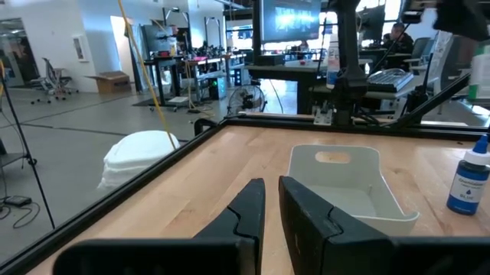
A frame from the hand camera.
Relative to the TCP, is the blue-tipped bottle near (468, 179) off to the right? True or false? True
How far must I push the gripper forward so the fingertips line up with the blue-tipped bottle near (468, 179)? 0.212m
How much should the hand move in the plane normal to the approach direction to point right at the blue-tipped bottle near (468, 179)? Right 0.303m, down 0.116m
